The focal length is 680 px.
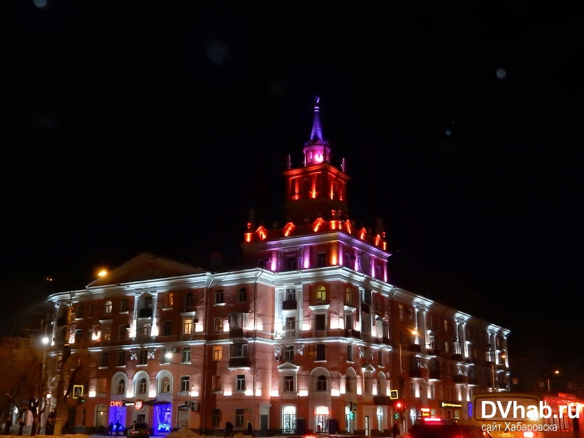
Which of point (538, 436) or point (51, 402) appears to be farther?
point (51, 402)

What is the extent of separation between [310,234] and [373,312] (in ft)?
33.6

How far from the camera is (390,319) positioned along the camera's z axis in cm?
7281

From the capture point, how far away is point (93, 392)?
71750 millimetres

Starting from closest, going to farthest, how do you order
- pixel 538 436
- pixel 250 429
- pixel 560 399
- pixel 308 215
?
pixel 538 436, pixel 560 399, pixel 250 429, pixel 308 215

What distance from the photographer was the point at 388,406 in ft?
225

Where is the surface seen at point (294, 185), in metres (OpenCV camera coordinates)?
(0.29, -3.62, 74.25)

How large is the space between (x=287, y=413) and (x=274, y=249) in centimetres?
1635

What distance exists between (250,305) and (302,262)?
6.85 metres

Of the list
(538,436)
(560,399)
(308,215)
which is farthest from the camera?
(308,215)

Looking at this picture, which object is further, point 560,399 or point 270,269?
point 270,269

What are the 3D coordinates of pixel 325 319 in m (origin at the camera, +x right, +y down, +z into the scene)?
(3.17, 9.37, 64.12)

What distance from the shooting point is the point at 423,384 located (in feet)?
251

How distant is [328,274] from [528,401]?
35691 mm

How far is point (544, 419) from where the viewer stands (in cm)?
3023

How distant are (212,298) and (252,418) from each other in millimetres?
12595

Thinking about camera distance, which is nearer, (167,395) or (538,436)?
(538,436)

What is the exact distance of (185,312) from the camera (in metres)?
68.3

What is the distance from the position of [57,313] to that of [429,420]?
214ft

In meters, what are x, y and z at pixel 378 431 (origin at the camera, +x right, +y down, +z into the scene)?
(8.41, 20.61, 66.25)

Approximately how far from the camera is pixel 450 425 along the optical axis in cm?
2208

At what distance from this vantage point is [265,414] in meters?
63.4

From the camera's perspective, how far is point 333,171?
7331 centimetres
